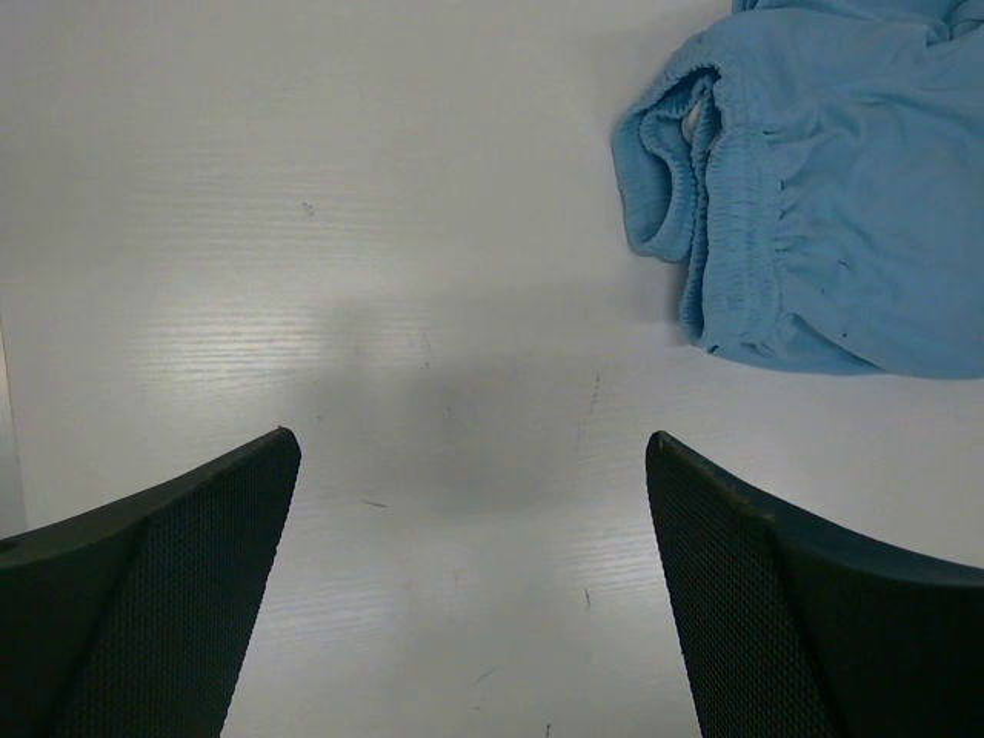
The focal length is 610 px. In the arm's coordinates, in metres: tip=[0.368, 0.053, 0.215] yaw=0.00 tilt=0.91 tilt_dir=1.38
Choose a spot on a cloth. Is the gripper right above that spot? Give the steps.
Cloth: pixel (801, 152)
Going straight down, the gripper lands at: (403, 404)
Error right in the image ~ 0.220 m
Error up in the image ~ 0.144 m
Image right, in the arm's axes = (cos(yaw), sin(yaw)) = (cos(0.00), sin(0.00)) = (1.000, 0.000)
Image up, in the arm's axes = (-sin(yaw), cos(yaw)) = (0.000, 1.000)
Move = error right * image right + error up * image up = 0.220 * (1.000, 0.000) + 0.144 * (0.000, 1.000) = (0.220, 0.144) m
Target = tip + move = (0.368, 0.053) + (0.220, 0.144) = (0.588, 0.197) m
Distance to move = sqrt(0.220**2 + 0.144**2) = 0.263 m
Lined up (within 0.02 m)? 0.263 >= 0.02, so no
